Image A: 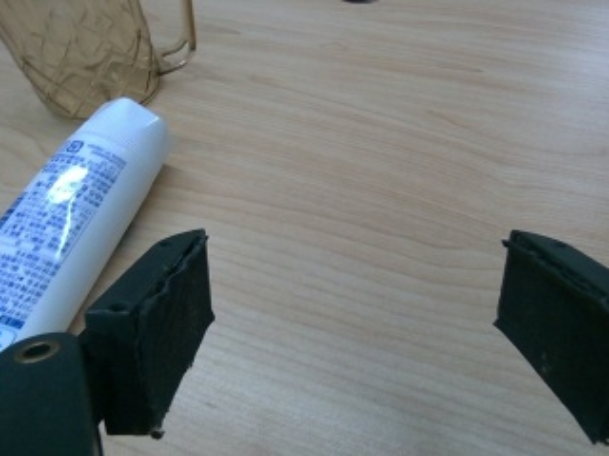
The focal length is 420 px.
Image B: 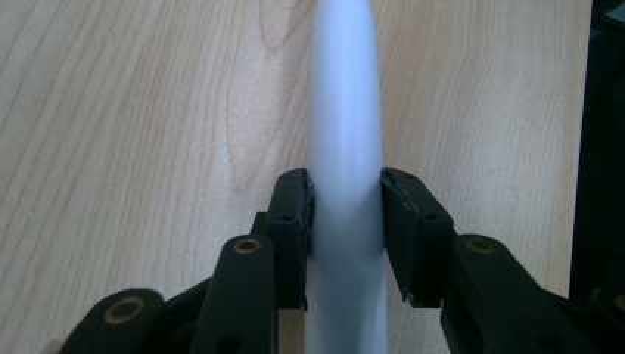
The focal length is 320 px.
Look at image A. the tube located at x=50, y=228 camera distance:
15.6 cm
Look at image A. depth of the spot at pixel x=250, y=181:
21.0 cm
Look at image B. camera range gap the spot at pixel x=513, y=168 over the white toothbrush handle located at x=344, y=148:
3.5 cm
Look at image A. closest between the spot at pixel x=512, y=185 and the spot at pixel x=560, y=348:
the spot at pixel x=560, y=348
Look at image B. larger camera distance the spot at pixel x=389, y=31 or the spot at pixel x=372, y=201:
the spot at pixel x=389, y=31
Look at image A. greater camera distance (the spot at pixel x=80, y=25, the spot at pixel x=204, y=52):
the spot at pixel x=204, y=52
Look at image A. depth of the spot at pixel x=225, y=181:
21.0 cm
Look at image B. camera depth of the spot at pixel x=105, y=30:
12.1 cm
